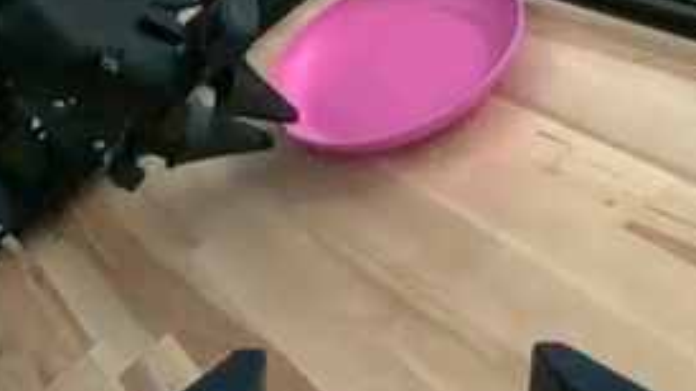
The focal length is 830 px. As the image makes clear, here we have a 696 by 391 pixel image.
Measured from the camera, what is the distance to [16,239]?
0.672 meters

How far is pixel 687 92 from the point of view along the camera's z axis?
505 millimetres

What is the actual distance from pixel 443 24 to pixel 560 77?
0.386 feet

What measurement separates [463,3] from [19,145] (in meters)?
0.369

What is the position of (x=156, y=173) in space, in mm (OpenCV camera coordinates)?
(-155, -17, 667)

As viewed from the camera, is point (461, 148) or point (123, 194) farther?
point (123, 194)

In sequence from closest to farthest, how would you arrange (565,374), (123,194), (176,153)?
(565,374), (176,153), (123,194)

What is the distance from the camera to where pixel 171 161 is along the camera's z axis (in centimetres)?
56.4

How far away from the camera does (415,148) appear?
565mm

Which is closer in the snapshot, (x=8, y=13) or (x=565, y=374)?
(x=565, y=374)

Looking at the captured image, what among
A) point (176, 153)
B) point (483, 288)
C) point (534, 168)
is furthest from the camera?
point (176, 153)

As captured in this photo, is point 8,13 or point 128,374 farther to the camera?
point 128,374

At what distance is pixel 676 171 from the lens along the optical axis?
466 mm

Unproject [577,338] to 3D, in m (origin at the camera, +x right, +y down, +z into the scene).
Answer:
(0.116, 0.073, 0.418)

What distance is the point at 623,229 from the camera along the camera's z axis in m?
0.453

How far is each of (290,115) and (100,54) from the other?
16.2 cm

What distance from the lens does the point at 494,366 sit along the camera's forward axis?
1.394ft

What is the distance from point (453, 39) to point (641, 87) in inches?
6.02

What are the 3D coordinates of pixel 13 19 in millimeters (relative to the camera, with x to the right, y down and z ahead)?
(-172, -90, 424)

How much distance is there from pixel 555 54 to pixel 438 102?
85mm

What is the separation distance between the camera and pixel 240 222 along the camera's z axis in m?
0.584

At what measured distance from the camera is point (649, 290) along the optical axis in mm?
421

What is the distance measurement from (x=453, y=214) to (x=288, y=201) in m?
0.127
